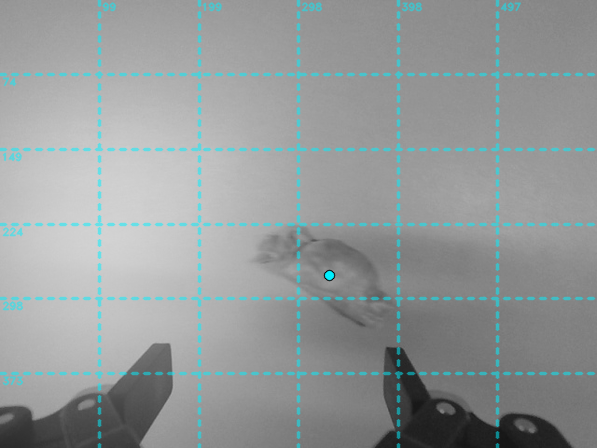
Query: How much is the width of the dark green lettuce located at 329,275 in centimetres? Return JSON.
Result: {"result_cm": 5.3}
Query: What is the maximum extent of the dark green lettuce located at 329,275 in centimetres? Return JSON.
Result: {"result_cm": 13.3}
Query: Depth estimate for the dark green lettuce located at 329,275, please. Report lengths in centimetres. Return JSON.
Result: {"result_cm": 32.2}
